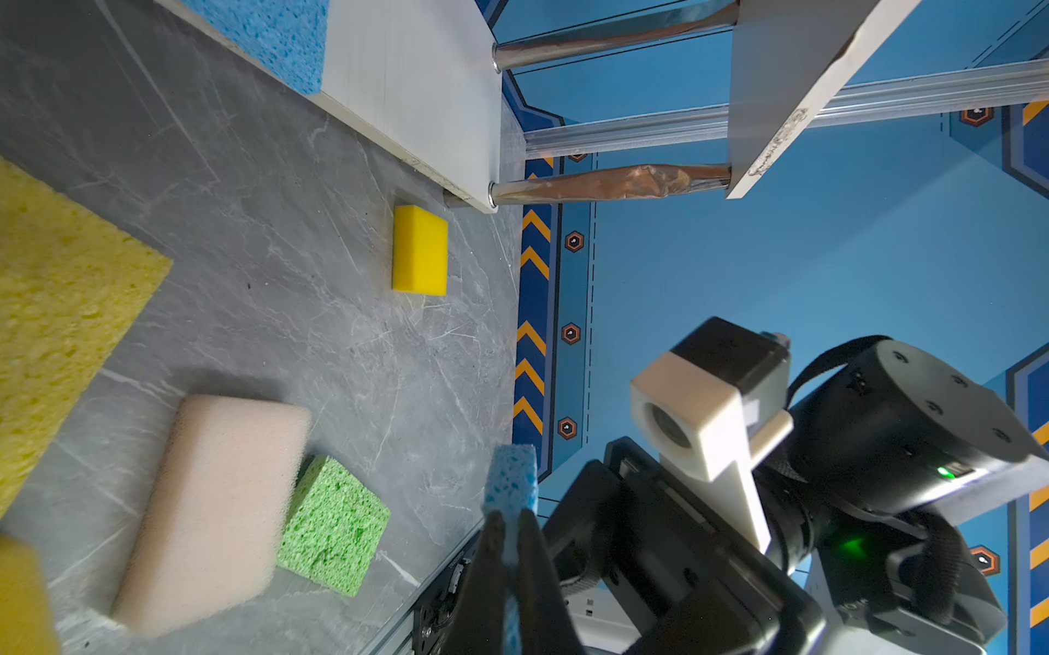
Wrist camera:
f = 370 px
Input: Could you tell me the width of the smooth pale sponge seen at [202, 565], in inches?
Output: 3.0 inches
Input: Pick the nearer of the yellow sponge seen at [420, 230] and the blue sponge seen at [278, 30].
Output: The blue sponge
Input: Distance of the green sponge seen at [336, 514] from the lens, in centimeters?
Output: 30.2 centimeters
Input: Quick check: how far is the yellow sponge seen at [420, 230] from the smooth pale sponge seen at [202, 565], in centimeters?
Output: 29.5 centimeters
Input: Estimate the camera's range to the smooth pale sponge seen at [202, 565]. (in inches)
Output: 8.0 inches
